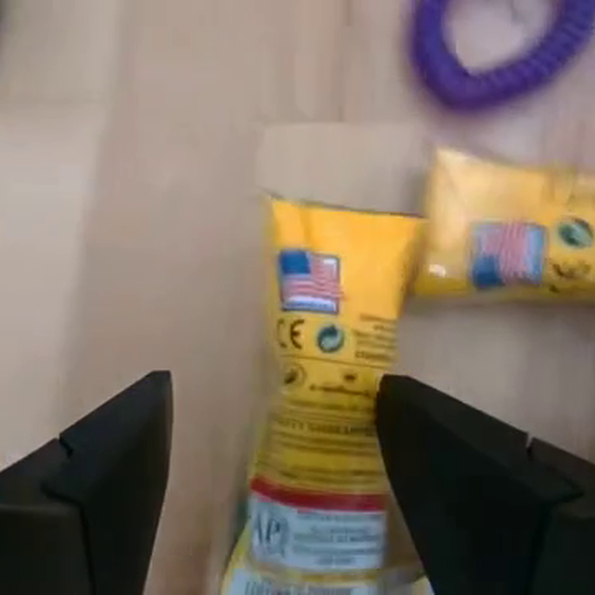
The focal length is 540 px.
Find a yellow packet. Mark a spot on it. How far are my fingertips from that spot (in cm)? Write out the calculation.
Where the fingertips would meet: at (273, 391), depth ≈ 10.9 cm
Yellow packet: at (539, 232), depth ≈ 10.7 cm
Ahead = object depth − fingertip depth = 10.7 − 10.9 = -0.2 cm
Right of the fingertips ≈ 5.4 cm
Down from the fingertips ≈ -3.2 cm
Distance = √(ahead² + right² + down²) = √((-0.2)² + 5.4² + (-3.2)²) = 6.3 cm
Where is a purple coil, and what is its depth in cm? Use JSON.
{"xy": [466, 91], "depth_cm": 13.4}
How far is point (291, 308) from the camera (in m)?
0.11
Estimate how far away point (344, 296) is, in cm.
10.7
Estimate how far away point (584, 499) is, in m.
0.06
